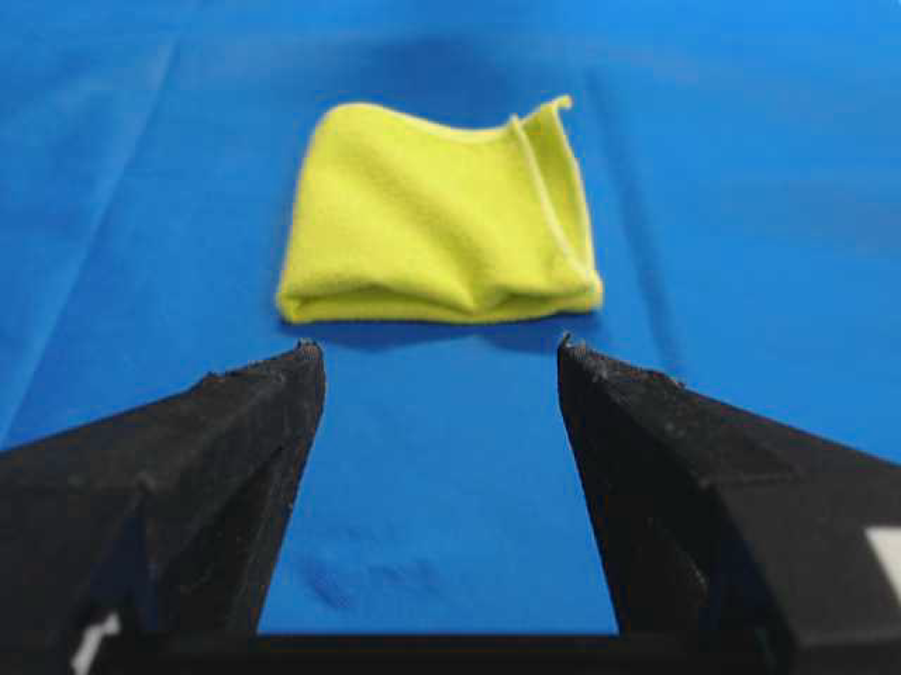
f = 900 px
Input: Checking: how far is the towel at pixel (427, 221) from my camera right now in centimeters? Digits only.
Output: 43.7
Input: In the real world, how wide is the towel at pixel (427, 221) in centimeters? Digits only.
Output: 14.4
